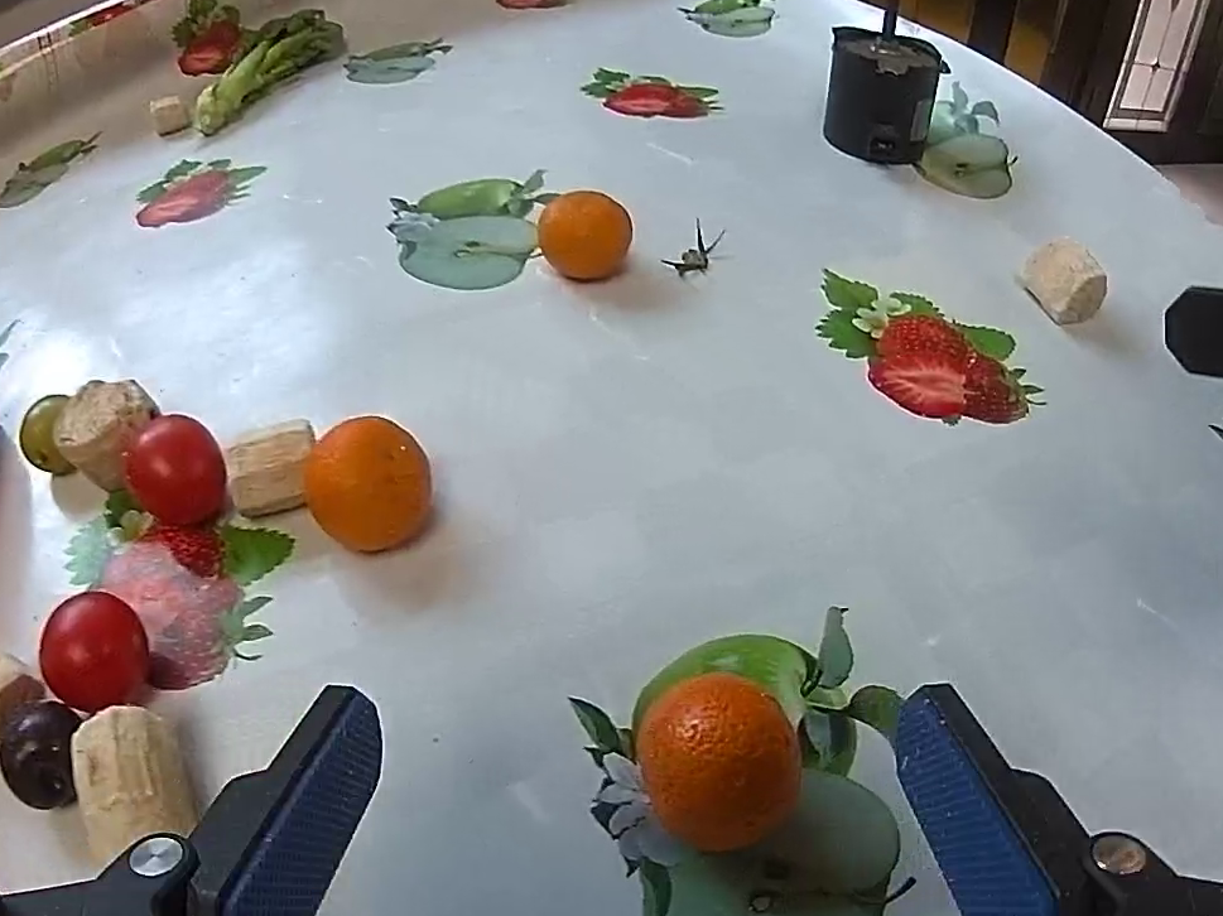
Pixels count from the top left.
In a photo editor, should I drag the orange seen at (x=721, y=760) right or left to bring it horizontally closer to the tan chunk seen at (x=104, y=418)? Return JSON.
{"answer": "left"}

In a left-right mirrored copy of this photo, which side shows the tan chunk, right or left? Return JSON.
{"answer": "right"}

For which would a laser rangefinder at the camera measure a longer light flight time: the orange seen at (x=721, y=760) or the green fruit seen at (x=41, y=424)? Return JSON.
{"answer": "the green fruit"}

Pulled directly away from the camera, would the green fruit seen at (x=41, y=424) lead the way ahead of the orange seen at (x=721, y=760)? Return JSON.
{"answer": "yes"}

Scanning the photo from top to bottom, which of the orange seen at (x=721, y=760) or the tan chunk would you reach first? Return JSON.
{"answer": "the tan chunk"}

